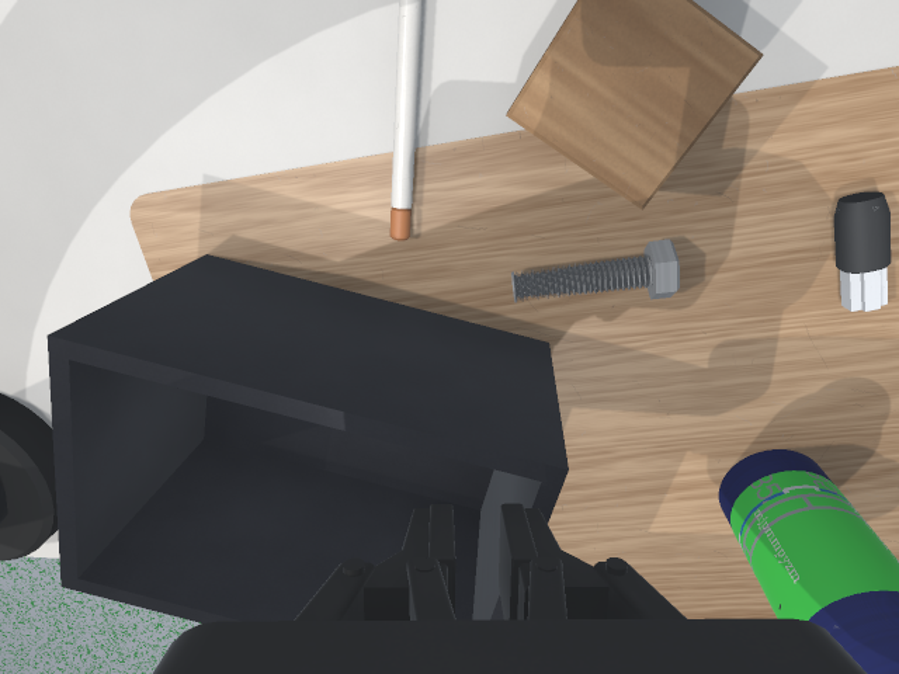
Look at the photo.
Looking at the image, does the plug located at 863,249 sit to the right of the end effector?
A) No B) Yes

B

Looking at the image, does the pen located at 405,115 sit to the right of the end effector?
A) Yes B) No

B

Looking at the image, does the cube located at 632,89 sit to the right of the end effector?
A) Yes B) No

A

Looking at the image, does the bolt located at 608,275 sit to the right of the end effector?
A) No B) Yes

B

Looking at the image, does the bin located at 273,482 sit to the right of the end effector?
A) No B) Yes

A

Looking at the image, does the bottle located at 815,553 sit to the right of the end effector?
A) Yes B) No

A

